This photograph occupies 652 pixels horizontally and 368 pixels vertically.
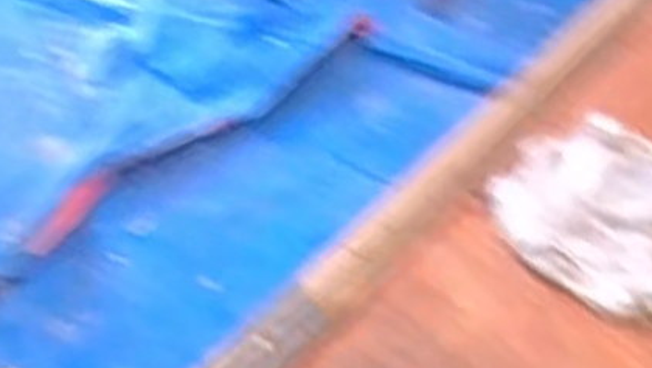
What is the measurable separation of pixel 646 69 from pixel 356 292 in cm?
36.3

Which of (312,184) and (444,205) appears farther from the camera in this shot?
(312,184)

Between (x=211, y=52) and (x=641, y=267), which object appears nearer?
(x=641, y=267)

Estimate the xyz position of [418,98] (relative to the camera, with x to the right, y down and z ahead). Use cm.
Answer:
(10.9, -10.2, 139.2)

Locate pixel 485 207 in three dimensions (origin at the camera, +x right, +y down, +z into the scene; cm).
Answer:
(10.3, 1.5, 76.4)

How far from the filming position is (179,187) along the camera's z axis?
1235 millimetres

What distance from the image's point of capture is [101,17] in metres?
1.40

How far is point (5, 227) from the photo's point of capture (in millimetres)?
1119

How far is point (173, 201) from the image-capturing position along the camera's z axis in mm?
1223

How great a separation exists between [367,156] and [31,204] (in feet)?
1.23

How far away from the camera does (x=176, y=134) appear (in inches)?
50.10

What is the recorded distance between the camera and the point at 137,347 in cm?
109.3

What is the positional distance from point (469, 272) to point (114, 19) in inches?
31.28

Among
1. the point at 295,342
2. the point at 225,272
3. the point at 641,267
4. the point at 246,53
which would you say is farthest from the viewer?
the point at 246,53

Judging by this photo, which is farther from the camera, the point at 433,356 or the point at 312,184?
the point at 312,184

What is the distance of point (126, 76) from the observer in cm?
134.1

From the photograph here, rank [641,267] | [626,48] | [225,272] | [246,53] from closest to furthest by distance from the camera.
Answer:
[641,267], [626,48], [225,272], [246,53]

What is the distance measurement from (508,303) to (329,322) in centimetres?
11.6

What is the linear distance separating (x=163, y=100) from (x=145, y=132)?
0.213 feet

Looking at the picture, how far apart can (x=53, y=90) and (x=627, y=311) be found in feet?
2.60

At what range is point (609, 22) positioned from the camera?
95.5cm

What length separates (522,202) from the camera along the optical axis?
2.516 feet

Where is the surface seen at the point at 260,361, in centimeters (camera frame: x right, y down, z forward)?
(-3.7, 9.8, 64.9)
